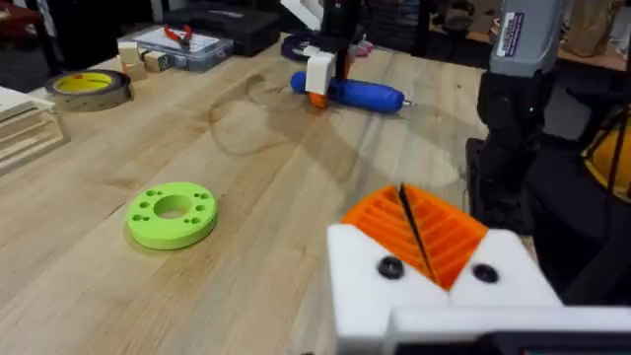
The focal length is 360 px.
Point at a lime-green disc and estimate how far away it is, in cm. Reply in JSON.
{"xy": [172, 212], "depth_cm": 39.1}
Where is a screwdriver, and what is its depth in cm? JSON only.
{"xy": [378, 98], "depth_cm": 60.3}
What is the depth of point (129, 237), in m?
0.361
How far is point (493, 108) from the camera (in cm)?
39.8
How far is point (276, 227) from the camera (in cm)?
39.0
